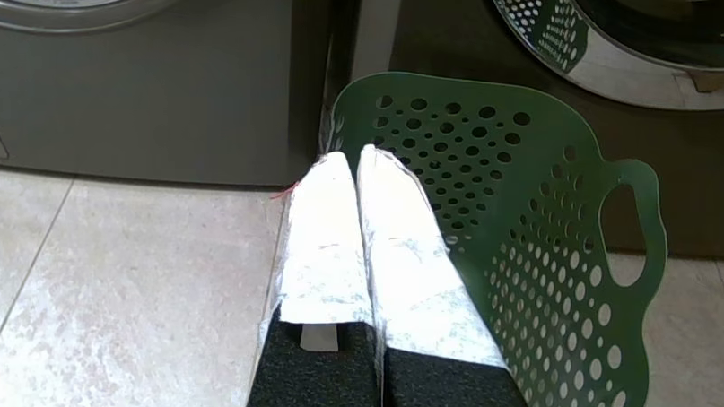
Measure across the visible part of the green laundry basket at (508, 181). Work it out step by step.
True size ≈ 35.4 cm
Edge pixels: (432, 77), (648, 373)
Apparent size = sqrt((648 - 432)^2 + (373 - 77)^2) = 366 px
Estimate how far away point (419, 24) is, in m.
0.639
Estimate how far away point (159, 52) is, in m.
0.718
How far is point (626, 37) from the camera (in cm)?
58.8
